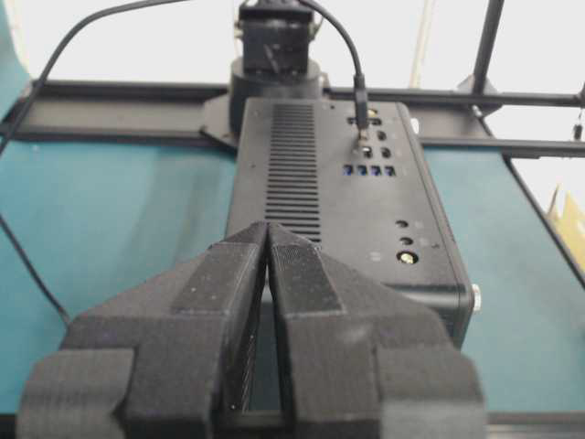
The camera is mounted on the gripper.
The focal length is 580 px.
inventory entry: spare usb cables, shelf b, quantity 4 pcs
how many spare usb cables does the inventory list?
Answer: it lists 4 pcs.
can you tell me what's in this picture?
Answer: a black gripper points toward a black vented electronic box with a cable plugged into it, on a blue-green surface with dark metal rails around it.
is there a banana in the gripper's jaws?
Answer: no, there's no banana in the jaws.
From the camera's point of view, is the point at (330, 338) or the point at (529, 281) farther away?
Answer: the point at (529, 281)
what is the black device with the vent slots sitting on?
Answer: it's sitting on a blue-green surface.
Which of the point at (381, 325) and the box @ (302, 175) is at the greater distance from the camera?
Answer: the box @ (302, 175)
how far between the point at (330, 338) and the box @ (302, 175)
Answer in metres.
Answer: 0.287 m
